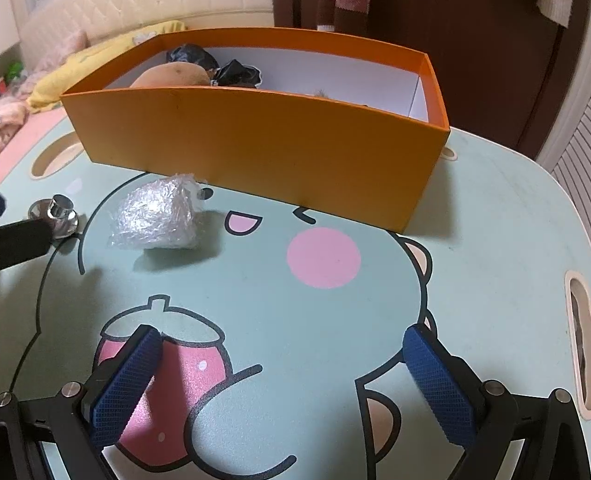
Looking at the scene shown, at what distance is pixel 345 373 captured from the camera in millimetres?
104

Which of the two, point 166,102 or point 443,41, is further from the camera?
point 443,41

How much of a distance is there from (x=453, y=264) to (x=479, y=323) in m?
0.035

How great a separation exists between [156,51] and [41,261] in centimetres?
20.9

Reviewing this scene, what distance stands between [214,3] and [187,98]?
0.803 meters

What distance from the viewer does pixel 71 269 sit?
0.417ft

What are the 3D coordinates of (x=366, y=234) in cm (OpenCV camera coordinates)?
(3.7, -0.3, 14.7)

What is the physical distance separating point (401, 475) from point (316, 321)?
76 mm

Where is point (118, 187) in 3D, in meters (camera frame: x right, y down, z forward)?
(-0.119, -0.036, 0.166)

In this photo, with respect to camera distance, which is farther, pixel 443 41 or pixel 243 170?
pixel 443 41

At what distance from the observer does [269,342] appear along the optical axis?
0.366 feet

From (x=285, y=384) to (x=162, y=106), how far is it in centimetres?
14.1

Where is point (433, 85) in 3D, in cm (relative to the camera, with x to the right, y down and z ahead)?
(7.6, -8.4, 12.7)

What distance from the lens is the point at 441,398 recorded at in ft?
0.245

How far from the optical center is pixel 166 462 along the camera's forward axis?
0.077 m

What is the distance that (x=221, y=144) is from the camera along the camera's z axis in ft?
0.446

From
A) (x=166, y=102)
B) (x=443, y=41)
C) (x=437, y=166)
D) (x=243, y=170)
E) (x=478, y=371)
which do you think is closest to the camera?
(x=478, y=371)

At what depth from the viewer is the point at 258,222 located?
0.491 ft

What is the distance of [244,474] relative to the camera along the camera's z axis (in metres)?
0.077

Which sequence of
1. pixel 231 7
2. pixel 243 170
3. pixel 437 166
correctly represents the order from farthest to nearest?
pixel 231 7 > pixel 437 166 > pixel 243 170

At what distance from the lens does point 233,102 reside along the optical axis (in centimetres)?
11.3

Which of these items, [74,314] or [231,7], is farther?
[231,7]

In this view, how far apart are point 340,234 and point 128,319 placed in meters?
0.112
